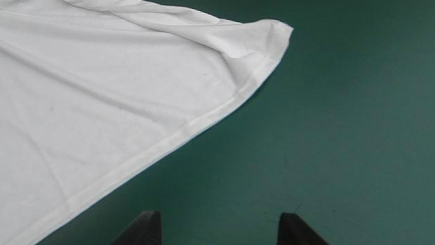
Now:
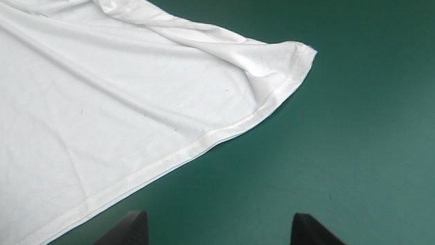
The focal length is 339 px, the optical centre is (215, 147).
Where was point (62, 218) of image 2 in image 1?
[42, 222]
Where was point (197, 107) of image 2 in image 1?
[174, 94]
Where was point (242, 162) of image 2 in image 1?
[226, 148]
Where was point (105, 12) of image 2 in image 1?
[65, 0]
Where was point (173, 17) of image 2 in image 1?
[140, 1]
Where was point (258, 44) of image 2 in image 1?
[233, 24]
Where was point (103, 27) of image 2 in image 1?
[67, 17]
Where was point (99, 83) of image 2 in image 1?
[68, 77]
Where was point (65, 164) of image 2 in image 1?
[39, 165]
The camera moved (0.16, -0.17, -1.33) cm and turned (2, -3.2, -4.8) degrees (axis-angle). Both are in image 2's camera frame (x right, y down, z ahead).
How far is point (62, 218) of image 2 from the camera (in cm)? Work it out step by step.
Match in image 1: (42, 222)
Lens distortion: small
With the camera's turn undone = (42, 222) rotated by (-2, 3.2, 4.8) degrees = (58, 219)
Shift in x = 58 - 62 = -4 px, too small to triangulate
Depth by eye ~ 41.5 cm
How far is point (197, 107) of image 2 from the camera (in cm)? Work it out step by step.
Match in image 1: (174, 94)
Lens distortion: small
With the camera's turn undone = (174, 94) rotated by (-2, 3.2, 4.8) degrees = (197, 104)
Shift in y = 104 - 107 = -3 px, too small to triangulate
Depth by eye ~ 44.7 cm
